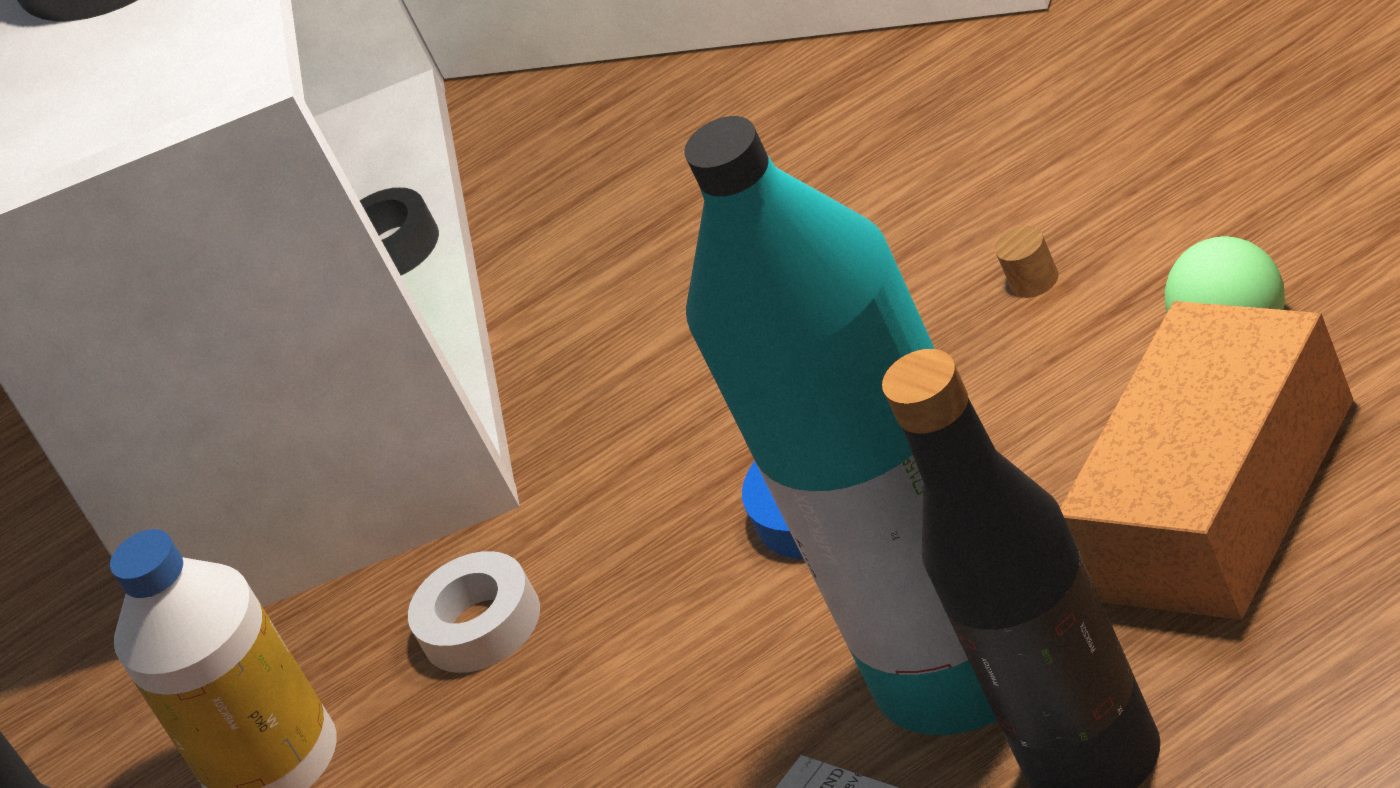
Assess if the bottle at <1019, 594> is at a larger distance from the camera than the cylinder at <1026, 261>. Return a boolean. False
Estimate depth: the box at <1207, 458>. 1.92 m.
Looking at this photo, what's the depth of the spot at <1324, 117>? 2.14 m.
